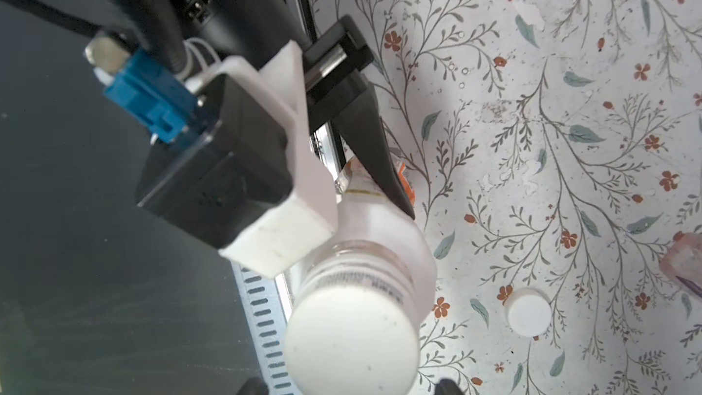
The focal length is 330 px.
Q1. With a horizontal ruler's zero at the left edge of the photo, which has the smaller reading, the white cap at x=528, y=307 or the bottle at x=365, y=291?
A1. the bottle

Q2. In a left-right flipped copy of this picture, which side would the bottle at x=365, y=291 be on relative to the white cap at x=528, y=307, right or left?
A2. right

